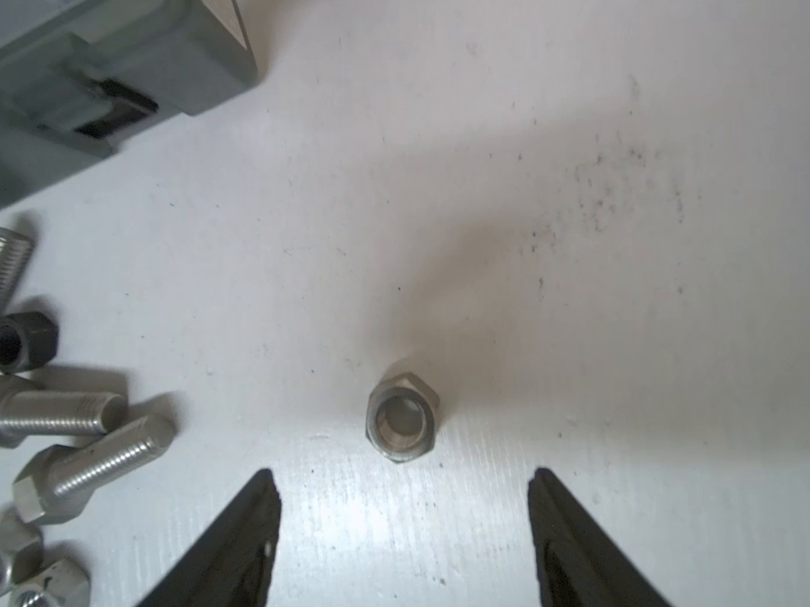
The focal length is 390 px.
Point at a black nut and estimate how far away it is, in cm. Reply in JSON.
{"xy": [24, 337], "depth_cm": 15.4}
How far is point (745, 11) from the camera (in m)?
0.13
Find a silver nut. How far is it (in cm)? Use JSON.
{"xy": [403, 402], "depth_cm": 13.1}
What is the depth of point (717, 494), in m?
0.12
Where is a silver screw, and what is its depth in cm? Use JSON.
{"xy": [59, 479], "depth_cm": 14.1}
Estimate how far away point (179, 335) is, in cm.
15.5
